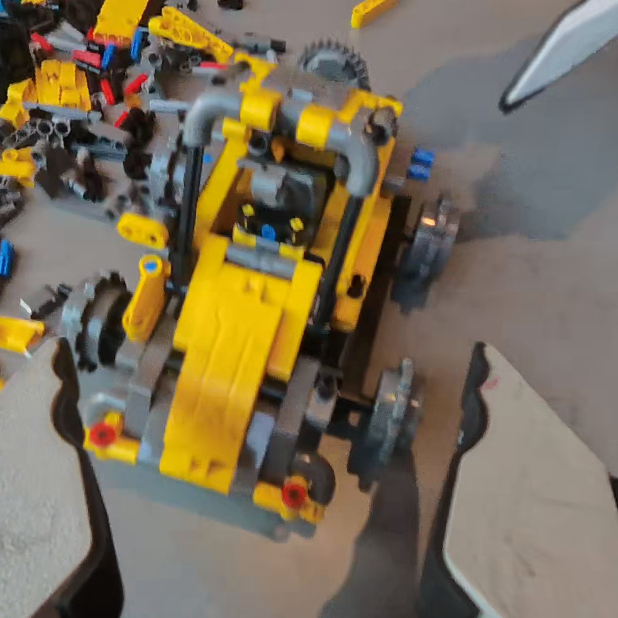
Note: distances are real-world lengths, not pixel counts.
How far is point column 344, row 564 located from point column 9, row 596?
Around 13.2 cm, point to point.
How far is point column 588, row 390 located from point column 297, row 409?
Around 13.2 cm, point to point.
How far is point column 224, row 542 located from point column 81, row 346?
Around 8.7 cm, point to point.
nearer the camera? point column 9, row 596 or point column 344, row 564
Point column 9, row 596, I think.
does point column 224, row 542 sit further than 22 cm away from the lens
No.
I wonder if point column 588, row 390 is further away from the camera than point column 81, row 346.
Yes.
